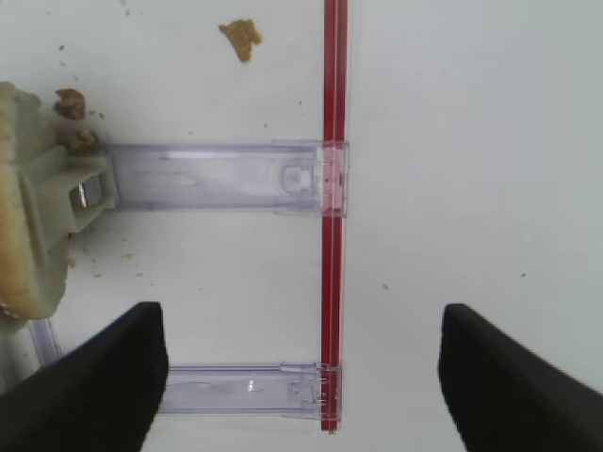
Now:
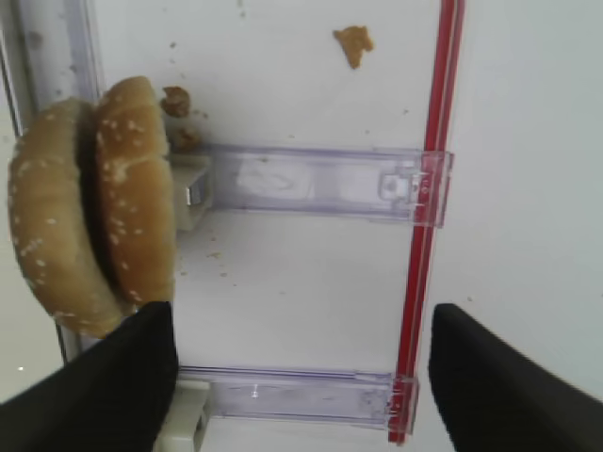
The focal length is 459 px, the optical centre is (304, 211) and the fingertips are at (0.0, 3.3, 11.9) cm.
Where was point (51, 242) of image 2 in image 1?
out of view
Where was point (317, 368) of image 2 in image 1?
[241, 362]
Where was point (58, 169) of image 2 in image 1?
out of view
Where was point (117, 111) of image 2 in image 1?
out of view
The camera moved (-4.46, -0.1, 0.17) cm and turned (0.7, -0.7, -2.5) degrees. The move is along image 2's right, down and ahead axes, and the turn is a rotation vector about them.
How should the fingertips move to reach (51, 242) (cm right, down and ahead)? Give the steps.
In image 1: out of view, so can't triangulate
Depth ≈ 13.8 cm
Right of the camera = (x - centre x) × depth / focal length = (51 - 304) × 13.8 / 459 = -7.6 cm
Down from the camera = (y - centre y) × depth / focal length = (242 - 211) × 13.8 / 459 = 0.9 cm
From the fingertips = (right, down, depth) - fingertips = (-7.6, 0.9, 13.8) - (0.0, 3.3, 11.9) = (-7.6, -2.4, 1.9) cm
Between the fingers? no
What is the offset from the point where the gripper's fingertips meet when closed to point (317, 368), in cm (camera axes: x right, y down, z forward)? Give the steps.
In image 1: (241, 362)
Lens distortion: small
With the camera's turn undone = (241, 362) rotated by (-0.7, 0.7, 2.5) degrees = (240, 365)
Shift in x = 240 - 317 = -77 px
Pixels from centre = 240 - 304 = -64 px
Depth = (focal length × move right - pixels from centre × move ahead) / shift = (459 × (-4.46) - (-64) × 0.17) / (-77) = (-2047.14 - (-10.88)) / (-77) = -2036.26 / (-77) = 26.4 cm
Right of the camera = (x - centre x) × depth / focal length = (317 - 304) × 26.4 / 459 = 0.7 cm
Down from the camera = (y - centre y) × depth / focal length = (368 - 211) × 26.4 / 459 = 9.0 cm
From the fingertips = (right, down, depth) - fingertips = (0.7, 9.0, 26.4) - (0.0, 3.3, 11.9) = (0.7, 5.7, 14.5) cm
Between the fingers? no
